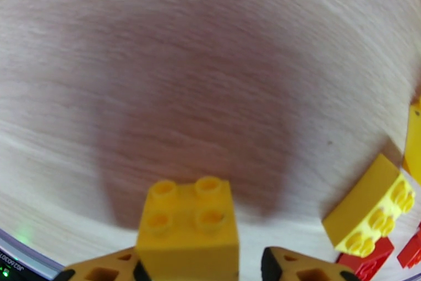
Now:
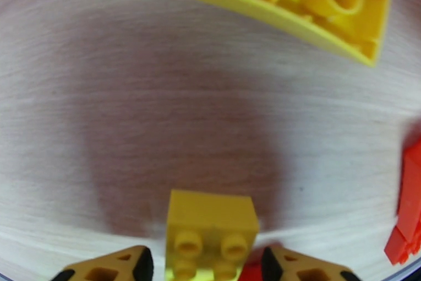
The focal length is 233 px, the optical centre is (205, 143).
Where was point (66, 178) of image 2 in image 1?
[318, 108]
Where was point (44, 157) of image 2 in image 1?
[312, 73]
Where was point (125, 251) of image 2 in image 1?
on the gripper
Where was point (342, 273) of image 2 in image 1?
on the gripper
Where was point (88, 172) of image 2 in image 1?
[344, 113]
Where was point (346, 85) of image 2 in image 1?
out of view
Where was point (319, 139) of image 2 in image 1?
out of view
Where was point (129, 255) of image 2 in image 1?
on the gripper
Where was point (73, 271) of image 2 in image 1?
on the gripper
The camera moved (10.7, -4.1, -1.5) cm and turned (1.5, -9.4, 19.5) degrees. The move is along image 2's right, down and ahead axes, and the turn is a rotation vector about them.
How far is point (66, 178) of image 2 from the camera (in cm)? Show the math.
In image 1: (318, 108)
Lens distortion: too large to triangulate
Depth by eye ≈ 8.6 cm
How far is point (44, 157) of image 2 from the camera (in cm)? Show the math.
In image 1: (312, 73)
Lens distortion: too large to triangulate
Depth by eye ≈ 8.1 cm
